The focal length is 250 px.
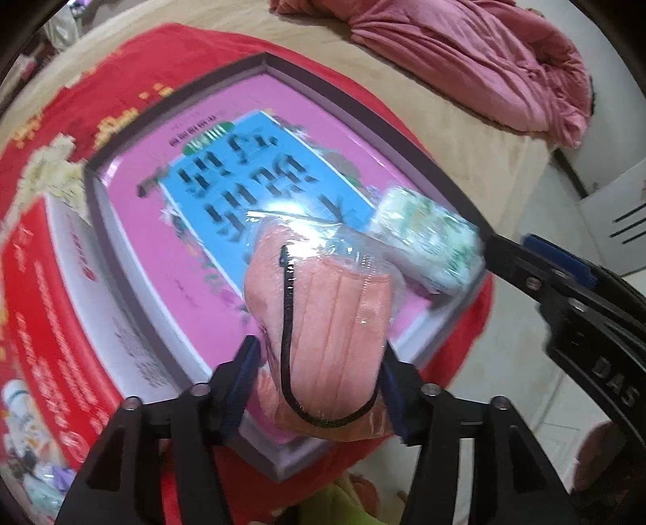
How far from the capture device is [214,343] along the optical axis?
0.486 ft

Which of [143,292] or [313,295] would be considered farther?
[143,292]

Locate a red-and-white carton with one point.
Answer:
(49,307)

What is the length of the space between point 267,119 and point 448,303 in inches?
8.44

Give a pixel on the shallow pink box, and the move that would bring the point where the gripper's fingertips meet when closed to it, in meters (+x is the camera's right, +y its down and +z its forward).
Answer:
(121, 226), offset (-0.163, -0.076, 0.026)

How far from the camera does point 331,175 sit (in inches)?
7.19

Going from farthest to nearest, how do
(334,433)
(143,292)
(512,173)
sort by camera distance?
(512,173), (143,292), (334,433)

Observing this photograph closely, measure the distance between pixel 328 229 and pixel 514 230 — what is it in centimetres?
28.9

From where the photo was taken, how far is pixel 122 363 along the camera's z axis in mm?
82

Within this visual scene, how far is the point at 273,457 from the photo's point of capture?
0.378 feet

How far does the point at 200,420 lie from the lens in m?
0.061

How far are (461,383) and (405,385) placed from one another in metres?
0.774

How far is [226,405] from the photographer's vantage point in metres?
0.071

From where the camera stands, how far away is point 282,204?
172 mm

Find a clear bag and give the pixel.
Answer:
(329, 323)

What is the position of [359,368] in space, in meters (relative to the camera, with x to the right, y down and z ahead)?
(0.016, 0.036, 0.092)

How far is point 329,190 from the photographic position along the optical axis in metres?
0.179

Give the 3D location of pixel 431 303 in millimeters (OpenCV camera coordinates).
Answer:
(80, 19, 163)
